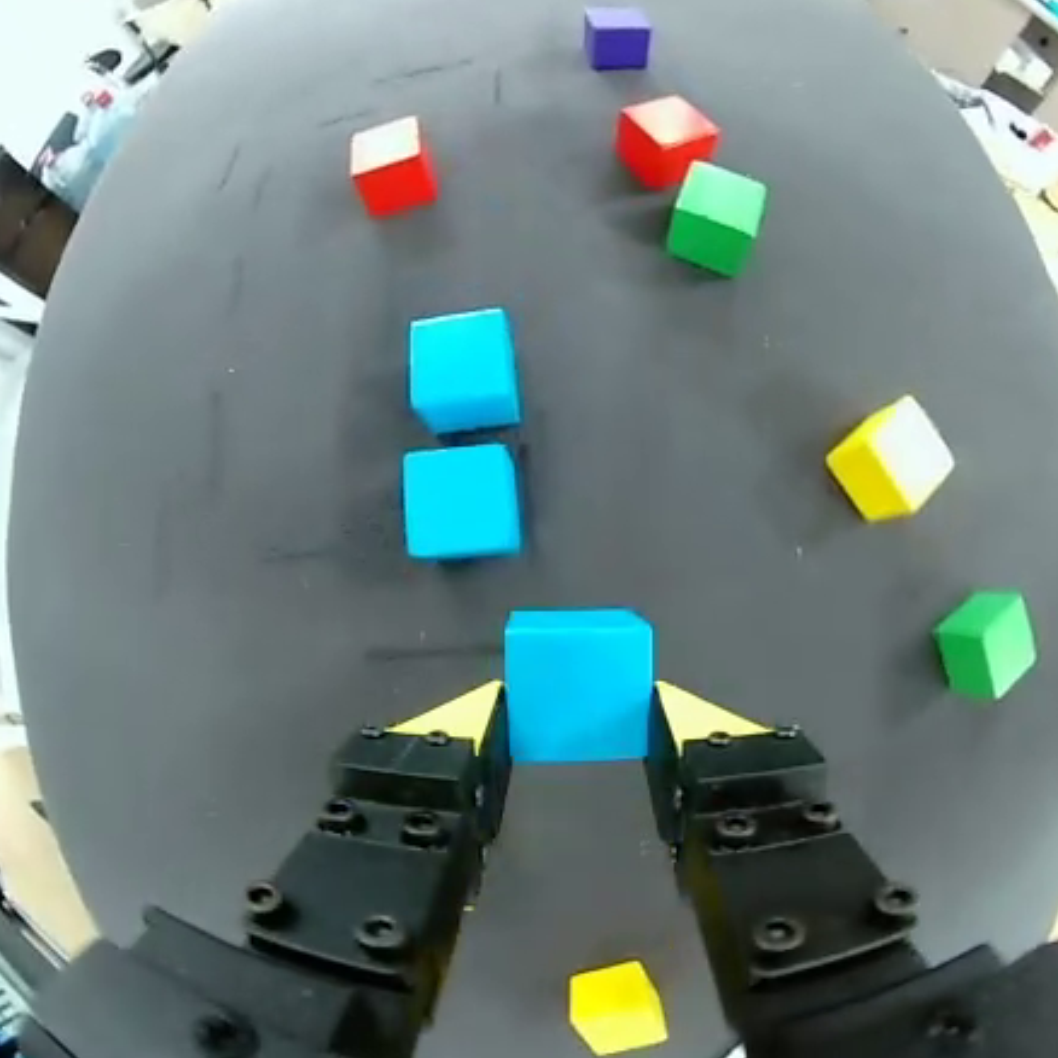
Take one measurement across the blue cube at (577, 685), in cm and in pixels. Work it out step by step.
Real size ≈ 3.1 cm
Edges: (505, 688), (653, 683)
Size in the image = √((653 − 505)² + (688 − 683)²) = 148 px
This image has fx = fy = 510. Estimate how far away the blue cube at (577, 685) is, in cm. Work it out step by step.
Distance from the camera = focal length × real size ÷ size in the image = 510 × 3.1 ÷ 148 = 10.7 cm
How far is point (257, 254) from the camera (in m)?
0.188
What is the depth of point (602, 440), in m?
0.175
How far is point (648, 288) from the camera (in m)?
0.185
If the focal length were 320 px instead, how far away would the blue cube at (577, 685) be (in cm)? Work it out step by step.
Distance from the camera = focal length × real size ÷ size in the image = 320 × 3.1 ÷ 148 = 6.7 cm
